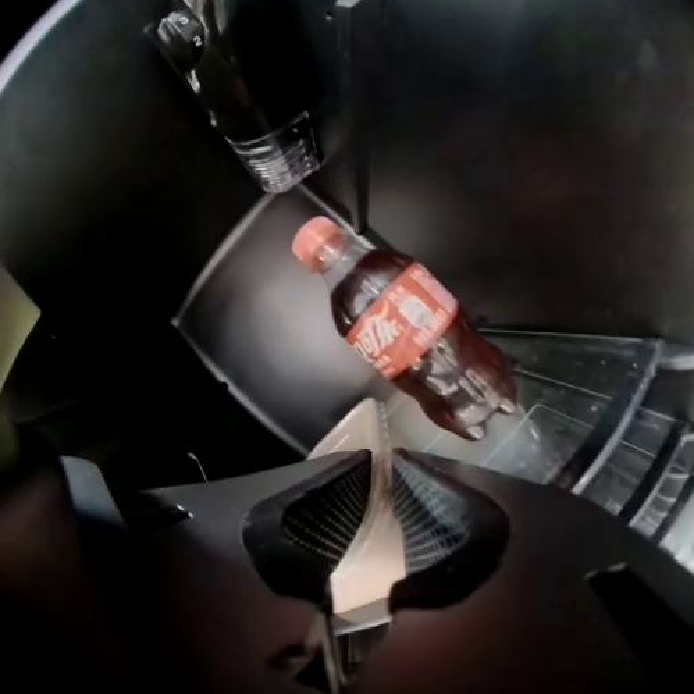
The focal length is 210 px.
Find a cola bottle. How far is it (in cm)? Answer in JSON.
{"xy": [392, 310], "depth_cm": 10.2}
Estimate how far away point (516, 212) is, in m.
0.09
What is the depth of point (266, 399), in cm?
29.2
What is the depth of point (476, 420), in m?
0.11
